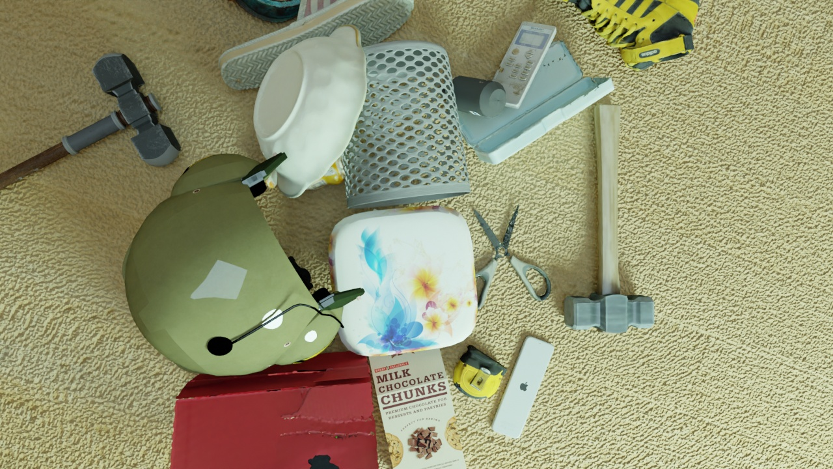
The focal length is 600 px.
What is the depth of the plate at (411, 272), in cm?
76.1
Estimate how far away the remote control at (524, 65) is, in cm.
81.2
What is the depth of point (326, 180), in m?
0.757
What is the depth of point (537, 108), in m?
0.776
